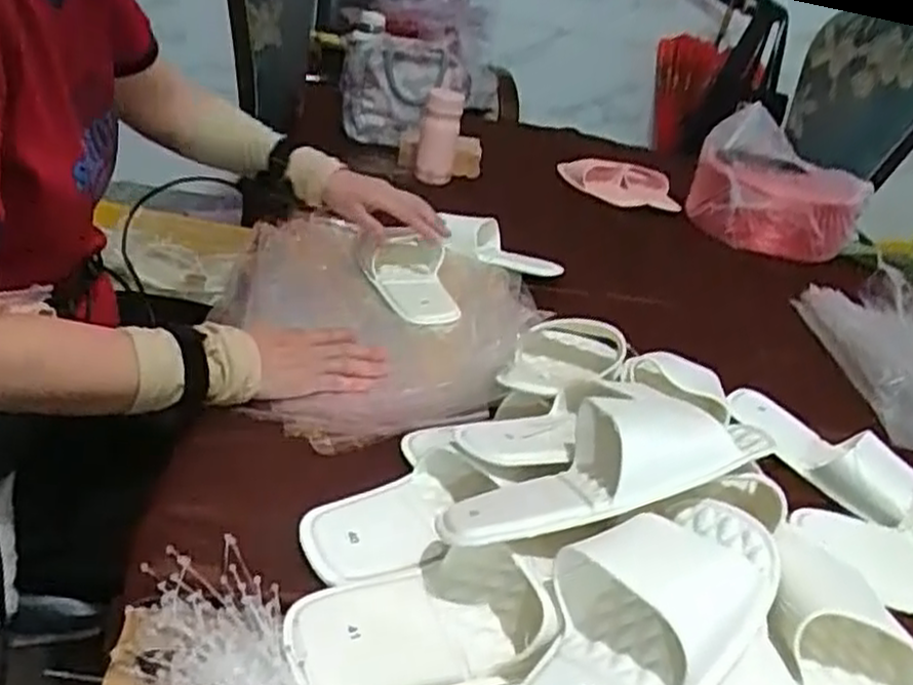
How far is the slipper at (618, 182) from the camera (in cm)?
168.7
